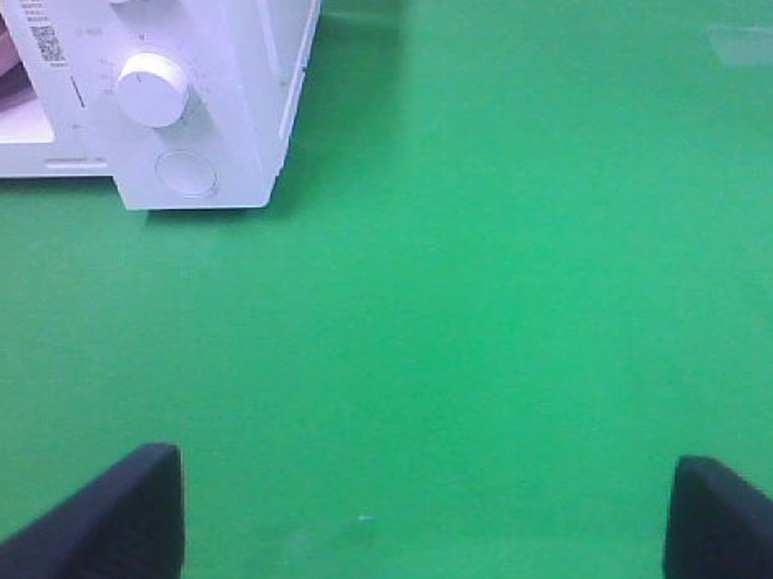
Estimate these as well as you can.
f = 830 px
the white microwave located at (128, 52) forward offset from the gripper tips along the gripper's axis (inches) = 14.1
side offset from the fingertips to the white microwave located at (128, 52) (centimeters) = left 15.3
